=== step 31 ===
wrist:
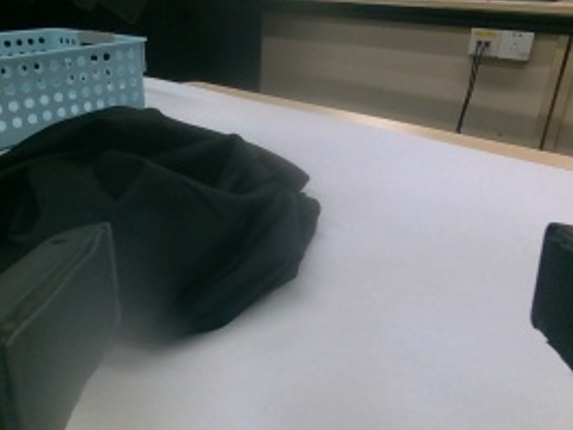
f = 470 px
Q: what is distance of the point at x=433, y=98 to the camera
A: 60.3 inches
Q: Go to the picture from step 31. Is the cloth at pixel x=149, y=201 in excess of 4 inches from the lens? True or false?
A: true
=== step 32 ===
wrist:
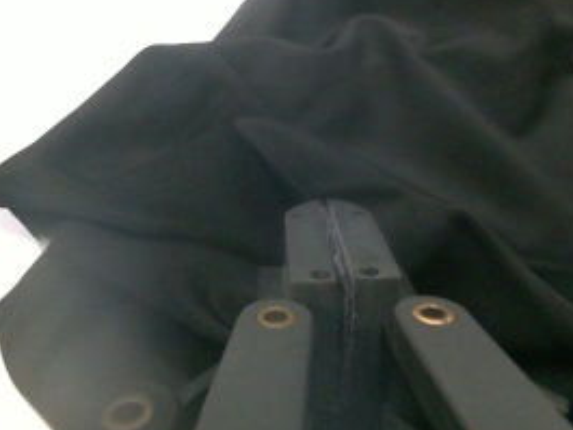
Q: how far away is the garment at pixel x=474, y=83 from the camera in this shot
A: 7.0 inches
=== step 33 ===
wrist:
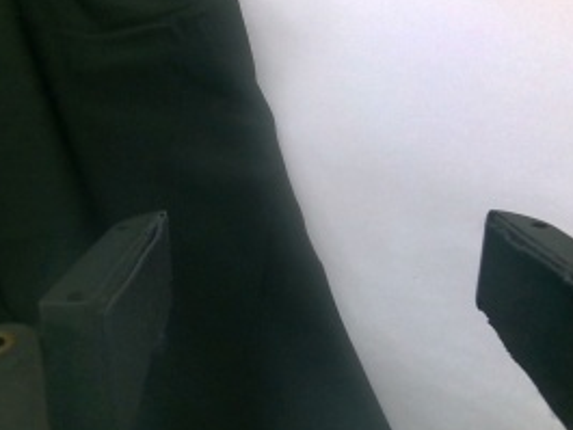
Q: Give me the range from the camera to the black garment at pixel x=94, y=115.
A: 8.3 inches
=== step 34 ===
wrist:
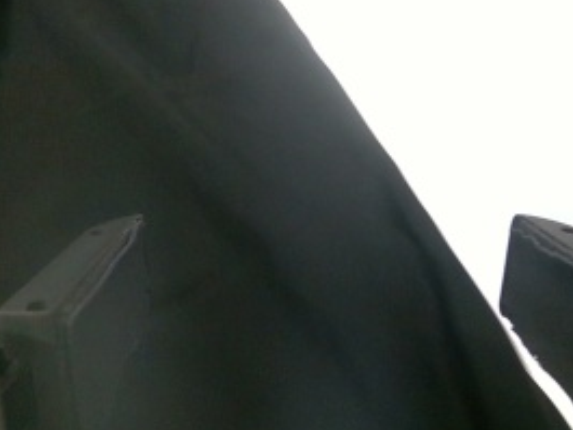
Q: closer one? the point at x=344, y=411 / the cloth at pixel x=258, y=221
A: the point at x=344, y=411
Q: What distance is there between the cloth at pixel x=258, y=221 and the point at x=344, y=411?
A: 2.8 inches
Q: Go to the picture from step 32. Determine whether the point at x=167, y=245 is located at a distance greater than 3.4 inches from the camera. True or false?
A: true
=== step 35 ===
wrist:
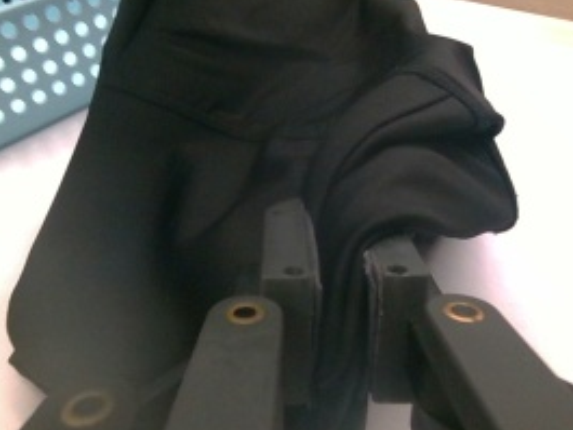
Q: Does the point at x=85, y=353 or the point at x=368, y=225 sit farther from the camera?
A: the point at x=85, y=353
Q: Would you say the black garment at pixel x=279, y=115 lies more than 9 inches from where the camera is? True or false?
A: false
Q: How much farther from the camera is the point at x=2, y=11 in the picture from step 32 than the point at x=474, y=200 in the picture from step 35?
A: 5.6 inches
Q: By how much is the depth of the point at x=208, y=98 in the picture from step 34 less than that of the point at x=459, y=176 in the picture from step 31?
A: 7.8 inches
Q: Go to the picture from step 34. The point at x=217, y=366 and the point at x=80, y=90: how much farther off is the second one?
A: 3.0 inches
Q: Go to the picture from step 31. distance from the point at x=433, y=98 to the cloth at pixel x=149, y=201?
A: 57.9 inches
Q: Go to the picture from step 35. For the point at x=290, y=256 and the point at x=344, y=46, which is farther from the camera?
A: the point at x=344, y=46
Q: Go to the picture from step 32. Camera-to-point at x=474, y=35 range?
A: 7.3 inches
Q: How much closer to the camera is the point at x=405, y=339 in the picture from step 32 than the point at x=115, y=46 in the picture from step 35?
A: 4.4 inches
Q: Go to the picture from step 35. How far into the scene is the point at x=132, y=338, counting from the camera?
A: 6.4 inches
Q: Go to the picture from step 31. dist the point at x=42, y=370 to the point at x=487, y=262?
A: 10.4 inches
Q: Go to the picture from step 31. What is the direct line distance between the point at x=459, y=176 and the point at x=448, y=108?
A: 48.1 inches
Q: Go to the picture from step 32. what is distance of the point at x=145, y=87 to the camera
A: 7.0 inches
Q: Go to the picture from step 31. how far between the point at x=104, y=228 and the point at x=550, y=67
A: 59.8 inches
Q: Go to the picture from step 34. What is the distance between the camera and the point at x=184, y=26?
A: 8.7 inches
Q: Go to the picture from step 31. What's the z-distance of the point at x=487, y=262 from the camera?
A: 11.0 inches
